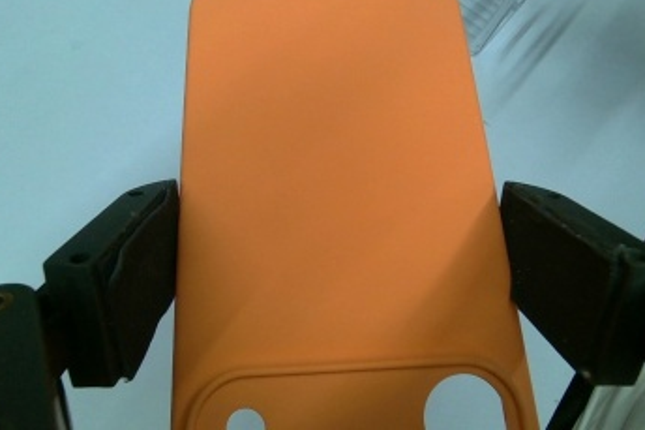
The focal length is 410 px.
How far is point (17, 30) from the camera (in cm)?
26.4
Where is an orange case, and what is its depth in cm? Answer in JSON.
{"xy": [344, 305], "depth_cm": 8.6}
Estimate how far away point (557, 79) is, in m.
0.293
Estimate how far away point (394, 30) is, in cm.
10.2
